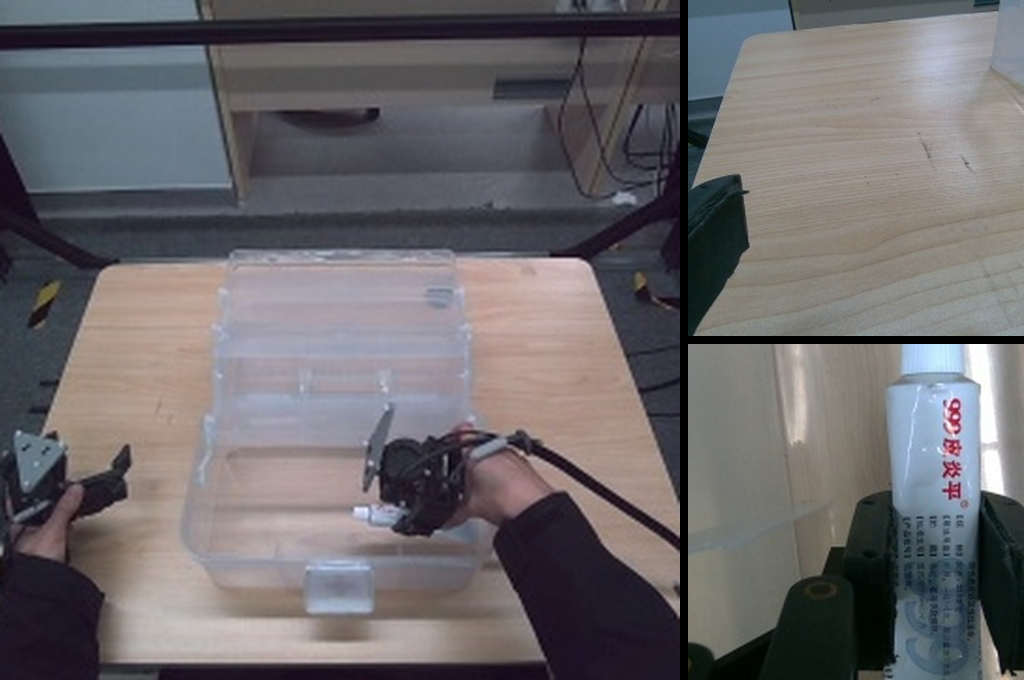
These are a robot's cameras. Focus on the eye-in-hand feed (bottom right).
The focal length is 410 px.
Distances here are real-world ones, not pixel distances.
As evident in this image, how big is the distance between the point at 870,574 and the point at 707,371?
13.0 cm

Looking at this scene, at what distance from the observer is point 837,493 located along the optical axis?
16.8 centimetres

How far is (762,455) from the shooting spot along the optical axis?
0.170 metres

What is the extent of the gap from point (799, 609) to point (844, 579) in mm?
11

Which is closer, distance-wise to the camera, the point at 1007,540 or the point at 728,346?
the point at 1007,540

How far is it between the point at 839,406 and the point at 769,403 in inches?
1.10

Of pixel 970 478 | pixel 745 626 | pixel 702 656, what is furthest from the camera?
pixel 745 626

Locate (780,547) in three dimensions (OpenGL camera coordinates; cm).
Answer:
(-3.0, -1.4, -17.3)

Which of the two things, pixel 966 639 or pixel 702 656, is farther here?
pixel 966 639

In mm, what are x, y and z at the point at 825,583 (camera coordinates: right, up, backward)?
(-5, -13, -75)

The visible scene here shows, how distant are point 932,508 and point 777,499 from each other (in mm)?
93

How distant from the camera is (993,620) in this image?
8.6 cm

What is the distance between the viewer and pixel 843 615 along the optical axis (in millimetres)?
66

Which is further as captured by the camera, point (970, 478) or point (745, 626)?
point (745, 626)

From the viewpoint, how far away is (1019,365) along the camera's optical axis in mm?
155

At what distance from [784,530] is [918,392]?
99 mm

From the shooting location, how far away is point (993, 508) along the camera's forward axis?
0.092 meters

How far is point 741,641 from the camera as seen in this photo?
178 mm

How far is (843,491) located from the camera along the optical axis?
168 mm

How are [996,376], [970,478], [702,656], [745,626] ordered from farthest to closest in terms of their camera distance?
1. [745,626]
2. [996,376]
3. [970,478]
4. [702,656]

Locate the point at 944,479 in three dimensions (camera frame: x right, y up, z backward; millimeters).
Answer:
(20, 7, -90)

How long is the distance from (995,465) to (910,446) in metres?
0.081

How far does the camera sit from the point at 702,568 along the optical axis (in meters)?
0.177
